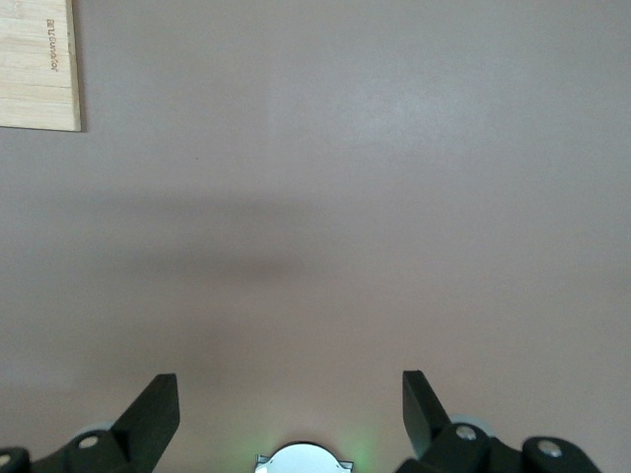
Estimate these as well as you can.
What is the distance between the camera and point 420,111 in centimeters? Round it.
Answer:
57
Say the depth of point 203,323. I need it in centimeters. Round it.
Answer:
66
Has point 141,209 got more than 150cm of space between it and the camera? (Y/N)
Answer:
N
